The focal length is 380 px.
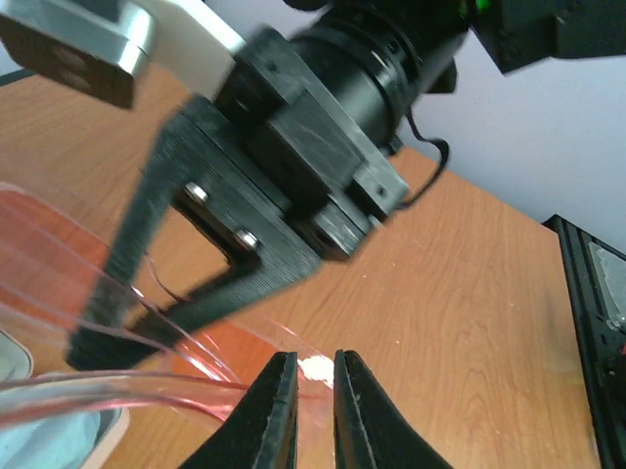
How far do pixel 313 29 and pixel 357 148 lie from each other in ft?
0.21

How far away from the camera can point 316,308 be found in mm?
357

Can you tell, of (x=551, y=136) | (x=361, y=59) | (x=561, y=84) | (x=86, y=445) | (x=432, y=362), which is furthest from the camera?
(x=551, y=136)

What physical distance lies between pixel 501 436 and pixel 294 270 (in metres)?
0.33

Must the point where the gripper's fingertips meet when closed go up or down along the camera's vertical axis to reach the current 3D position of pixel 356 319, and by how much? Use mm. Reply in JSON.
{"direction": "down", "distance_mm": 45}

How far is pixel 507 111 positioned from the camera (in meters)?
0.59

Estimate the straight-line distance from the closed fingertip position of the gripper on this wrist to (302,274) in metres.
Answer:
0.04

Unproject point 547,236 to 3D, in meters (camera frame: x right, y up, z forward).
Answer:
(0.378, -0.002, 0.604)

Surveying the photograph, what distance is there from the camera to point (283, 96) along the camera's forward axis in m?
0.10

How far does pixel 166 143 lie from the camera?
10.9cm

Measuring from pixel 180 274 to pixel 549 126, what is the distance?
57.9 centimetres

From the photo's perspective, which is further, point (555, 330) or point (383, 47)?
point (555, 330)

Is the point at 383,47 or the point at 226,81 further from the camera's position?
the point at 383,47

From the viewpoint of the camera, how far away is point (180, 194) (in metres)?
0.12

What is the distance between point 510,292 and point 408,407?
239 mm

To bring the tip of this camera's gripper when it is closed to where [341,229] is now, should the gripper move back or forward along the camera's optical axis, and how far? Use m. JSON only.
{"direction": "forward", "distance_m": 0.018}

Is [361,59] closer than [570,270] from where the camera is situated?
Yes

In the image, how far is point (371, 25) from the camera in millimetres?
144

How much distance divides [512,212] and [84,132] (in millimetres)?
604

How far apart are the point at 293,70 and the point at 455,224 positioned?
479 millimetres

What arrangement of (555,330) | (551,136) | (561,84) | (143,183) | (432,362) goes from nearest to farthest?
(143,183), (432,362), (555,330), (561,84), (551,136)

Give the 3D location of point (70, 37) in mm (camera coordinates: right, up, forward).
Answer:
(-71, 59, 112)

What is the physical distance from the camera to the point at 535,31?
0.436 ft

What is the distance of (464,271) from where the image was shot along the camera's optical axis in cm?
47.1

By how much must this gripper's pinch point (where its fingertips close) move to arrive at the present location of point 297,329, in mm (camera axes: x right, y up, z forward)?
(-12, -48, 241)

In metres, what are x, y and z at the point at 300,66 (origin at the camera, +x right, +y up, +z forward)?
(-0.002, 0.044, 0.100)

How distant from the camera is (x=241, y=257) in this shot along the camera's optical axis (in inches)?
5.27
